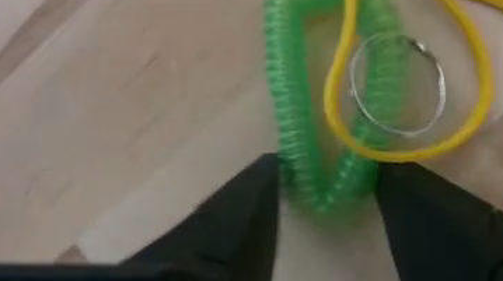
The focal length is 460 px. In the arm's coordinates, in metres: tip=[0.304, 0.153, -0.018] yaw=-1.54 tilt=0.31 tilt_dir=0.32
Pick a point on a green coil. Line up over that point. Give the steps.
Green coil: pixel (324, 190)
Going straight down, the gripper lands at: (334, 169)
Gap right in the image ≈ -0.002 m
Gap up in the image ≈ -0.003 m
Image right, in the arm's axes = (cos(yaw), sin(yaw)) = (cos(-1.54), sin(-1.54)) = (0.031, -1.000)
Image up, in the arm's axes = (-sin(yaw), cos(yaw)) = (1.000, 0.031)
Move = gap right × image right + gap up × image up = -0.002 × (0.031, -1.000) + (-0.003) × (1.000, 0.031) = (-0.003, 0.002) m
Target = tip + move = (0.304, 0.153) + (-0.003, 0.002) = (0.301, 0.155) m
Distance to move = √((-0.003)² + 0.002²) = 0.004 m
Lined up before the move (within 0.02 m)? 0.004 < 0.02, so yes
